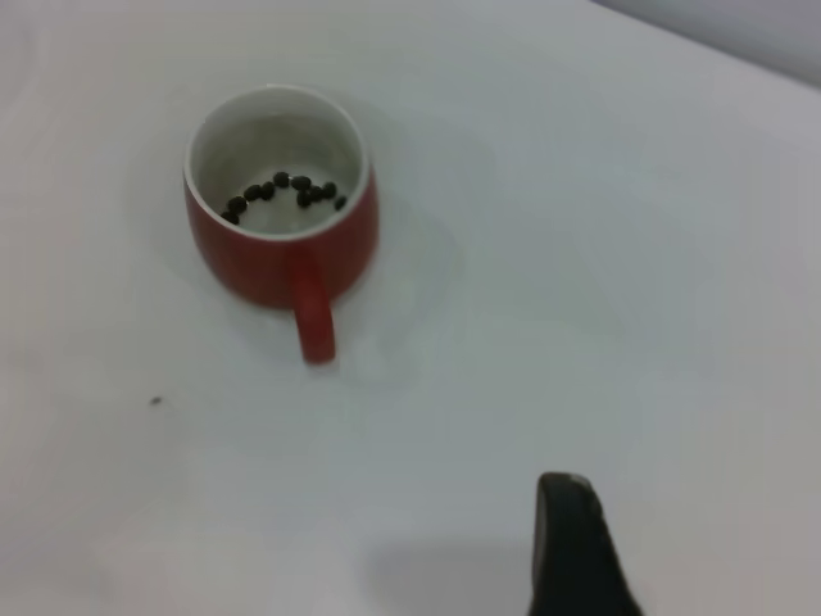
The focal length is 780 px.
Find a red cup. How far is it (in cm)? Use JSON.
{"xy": [289, 256], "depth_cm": 34.0}
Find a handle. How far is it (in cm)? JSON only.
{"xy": [312, 304], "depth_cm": 35.5}
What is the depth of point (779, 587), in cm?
39.0
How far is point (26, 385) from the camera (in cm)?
39.7
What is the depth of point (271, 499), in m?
0.388
